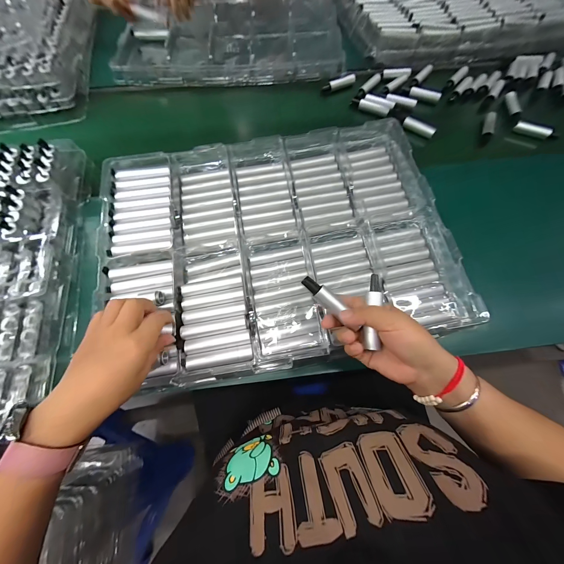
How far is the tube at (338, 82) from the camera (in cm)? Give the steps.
Edge pixels: (321, 90), (356, 77)
Physical size: about 8.3 cm
Size in the image = sqrt((356 - 321)^2 + (90 - 77)^2) = 37 px
Focal length: about 240 px
Depth = focal length * physical size / size in the image = 240 * 8.3 / 37 = 53.8 cm
